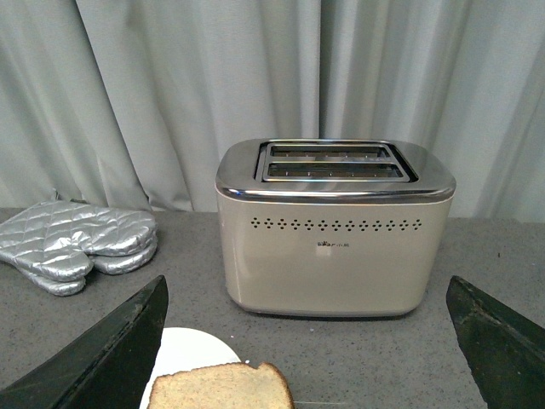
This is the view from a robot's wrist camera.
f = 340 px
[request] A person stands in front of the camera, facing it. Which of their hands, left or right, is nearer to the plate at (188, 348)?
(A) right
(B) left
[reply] (A)
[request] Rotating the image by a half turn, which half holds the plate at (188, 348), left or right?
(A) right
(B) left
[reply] (A)
